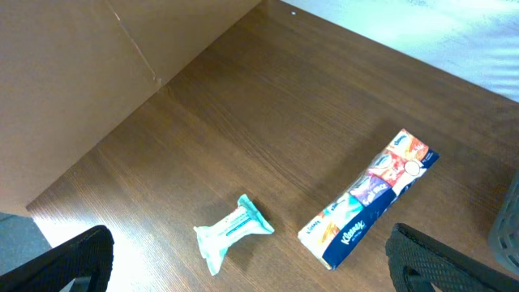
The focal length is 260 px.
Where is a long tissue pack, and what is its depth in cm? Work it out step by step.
Pixel: (334, 231)
Edges: (313, 254), (424, 143)
Apparent span = sqrt((424 - 313)^2 + (254 - 143)^2) = 157 px
True span: about 26.7 cm
Distance = focal length * true span / apparent span = 260 * 26.7 / 157 = 44.2 cm
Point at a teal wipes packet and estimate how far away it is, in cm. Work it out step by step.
Pixel: (244, 222)
Edges: (201, 253), (258, 211)
Apparent span = sqrt((258 - 201)^2 + (253 - 211)^2) = 71 px
True span: about 11.7 cm
Distance = focal length * true span / apparent span = 260 * 11.7 / 71 = 42.8 cm
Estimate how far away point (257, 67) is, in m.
0.648
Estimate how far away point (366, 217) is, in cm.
40.6
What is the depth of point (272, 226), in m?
0.474
